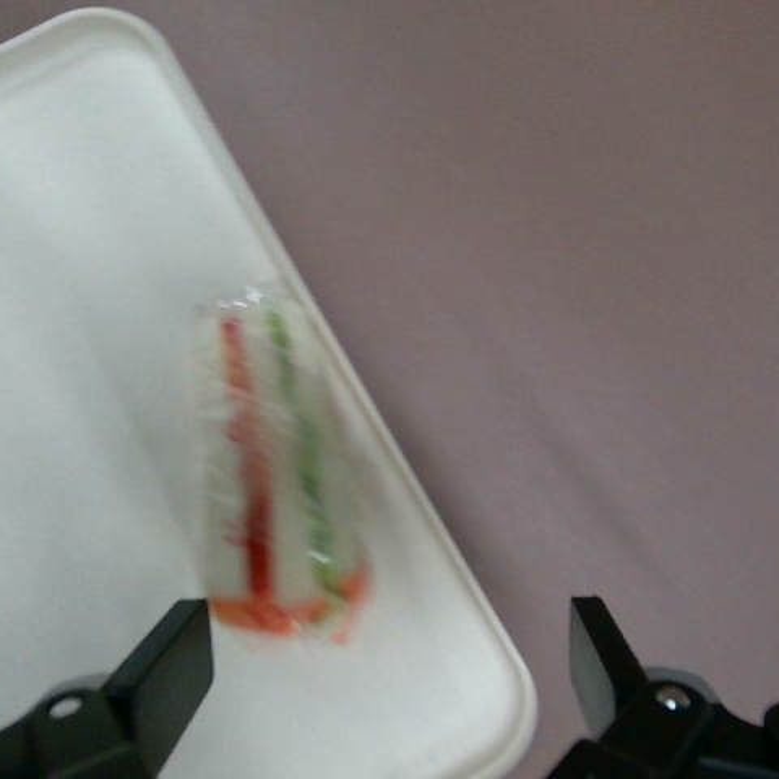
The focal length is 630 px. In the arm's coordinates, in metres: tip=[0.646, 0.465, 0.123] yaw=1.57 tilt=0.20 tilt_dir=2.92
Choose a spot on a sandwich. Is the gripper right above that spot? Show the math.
Sandwich: pixel (275, 474)
Where the gripper would land: (404, 528)
Error right in the picture ≈ -0.050 m
Error up in the picture ≈ 0.028 m
Picture right, in the arm's axes = (cos(yaw), sin(yaw)) = (cos(1.57), sin(1.57)) = (0.001, 1.000)
Picture up, in the arm's axes = (-sin(yaw), cos(yaw)) = (-1.000, 0.001)
Move = error right × picture right + error up × picture up = -0.050 × (0.001, 1.000) + 0.028 × (-1.000, 0.001) = (-0.028, -0.050) m
Goal = tip + move = (0.646, 0.465) + (-0.028, -0.050) = (0.618, 0.415) m
Length of the move = √((-0.028)² + (-0.050)²) = 0.057 m
Lined up (within 0.02 m)? 0.057 ≥ 0.02, so no
